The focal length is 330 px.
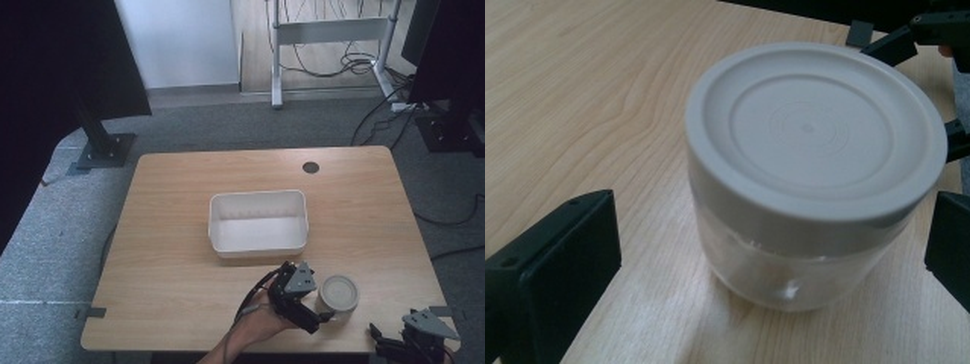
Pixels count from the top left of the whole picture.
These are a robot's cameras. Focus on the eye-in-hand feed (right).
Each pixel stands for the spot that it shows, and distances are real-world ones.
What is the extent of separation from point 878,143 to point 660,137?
0.491ft

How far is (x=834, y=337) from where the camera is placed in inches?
5.52

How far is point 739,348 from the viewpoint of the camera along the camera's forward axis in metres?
0.139

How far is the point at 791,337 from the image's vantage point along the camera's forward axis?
14.1 cm

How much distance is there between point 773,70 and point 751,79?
10mm

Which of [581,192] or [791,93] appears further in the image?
[581,192]

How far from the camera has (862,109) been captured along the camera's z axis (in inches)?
4.29

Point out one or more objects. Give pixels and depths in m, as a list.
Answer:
- jar [812, 173]: 0.093 m

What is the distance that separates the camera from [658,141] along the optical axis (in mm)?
215

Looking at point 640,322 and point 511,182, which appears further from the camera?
point 511,182

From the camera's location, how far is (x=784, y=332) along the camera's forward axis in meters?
0.142

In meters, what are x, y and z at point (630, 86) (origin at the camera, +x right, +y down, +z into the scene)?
(-0.072, -0.071, 0.250)

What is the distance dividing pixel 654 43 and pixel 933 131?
253 mm

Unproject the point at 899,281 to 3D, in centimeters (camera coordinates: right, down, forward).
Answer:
(8.4, 4.8, 15.5)

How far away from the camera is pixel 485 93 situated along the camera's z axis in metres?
0.248

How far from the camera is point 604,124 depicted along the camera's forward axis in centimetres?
22.5

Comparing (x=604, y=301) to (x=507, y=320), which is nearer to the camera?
(x=507, y=320)

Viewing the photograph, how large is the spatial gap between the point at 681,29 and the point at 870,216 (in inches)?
10.95
